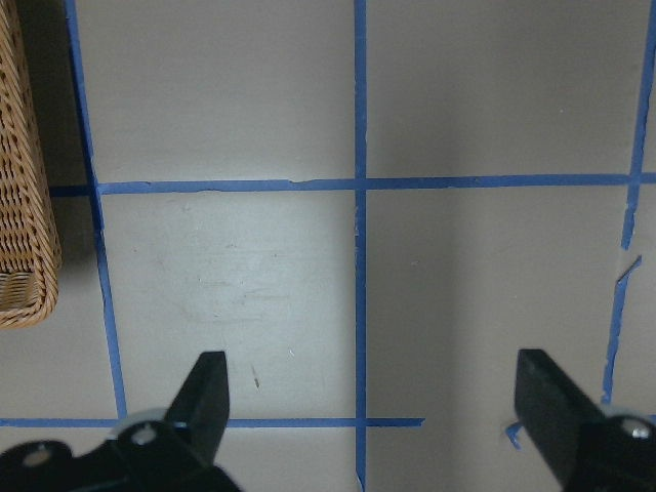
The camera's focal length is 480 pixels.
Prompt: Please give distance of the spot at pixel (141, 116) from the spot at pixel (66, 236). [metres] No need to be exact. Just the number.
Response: 0.13

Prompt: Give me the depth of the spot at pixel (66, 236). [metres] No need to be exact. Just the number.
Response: 0.43

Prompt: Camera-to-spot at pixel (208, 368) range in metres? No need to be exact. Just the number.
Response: 0.13

